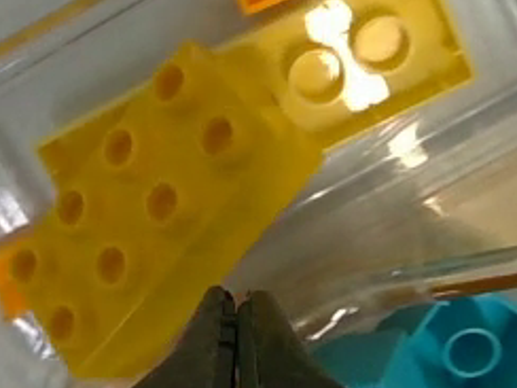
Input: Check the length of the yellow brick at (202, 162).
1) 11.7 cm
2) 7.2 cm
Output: 2
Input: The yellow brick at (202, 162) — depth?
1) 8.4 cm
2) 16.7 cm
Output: 2
